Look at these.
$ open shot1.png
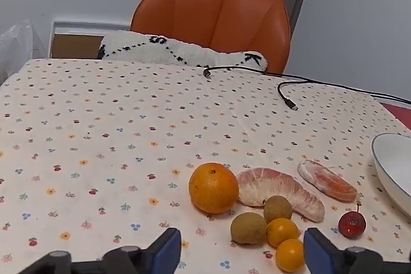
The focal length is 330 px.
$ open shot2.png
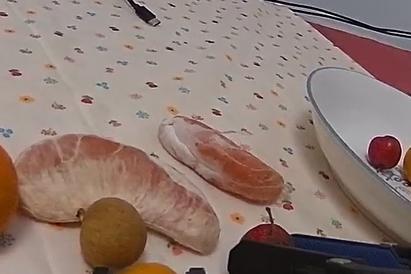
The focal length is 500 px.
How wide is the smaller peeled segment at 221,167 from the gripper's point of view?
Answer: Roughly 2.4 centimetres.
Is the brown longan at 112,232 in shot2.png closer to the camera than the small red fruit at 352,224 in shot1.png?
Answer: Yep.
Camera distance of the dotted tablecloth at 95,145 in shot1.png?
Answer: Roughly 29.8 centimetres.
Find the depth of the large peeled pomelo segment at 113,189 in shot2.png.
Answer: Roughly 19.7 centimetres.
